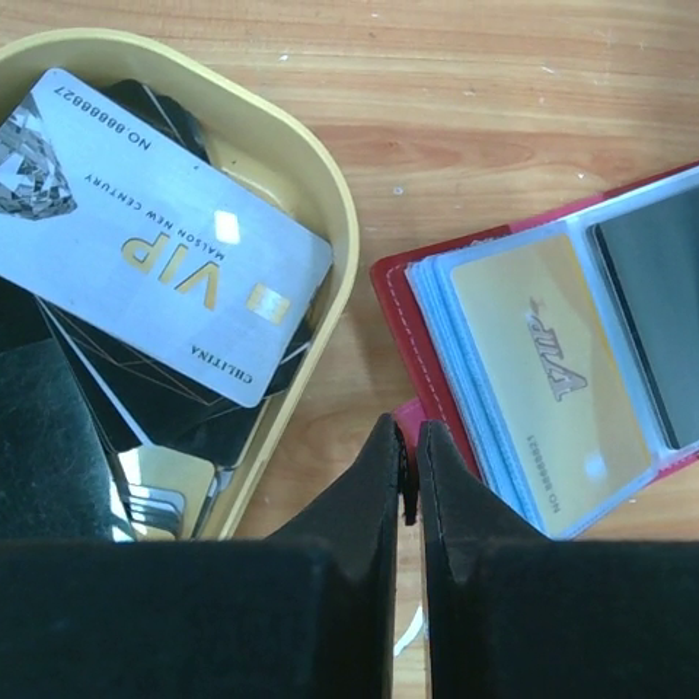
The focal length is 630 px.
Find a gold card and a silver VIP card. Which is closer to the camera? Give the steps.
Gold card: pixel (523, 291), depth ≈ 20.2 cm
Silver VIP card: pixel (85, 207), depth ≈ 15.5 cm
Depths: 15.5 < 20.2
Answer: silver VIP card
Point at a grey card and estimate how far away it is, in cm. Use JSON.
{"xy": [698, 331], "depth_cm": 22.6}
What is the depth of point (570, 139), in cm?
23.0
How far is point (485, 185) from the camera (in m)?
0.22
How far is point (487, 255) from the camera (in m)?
0.20
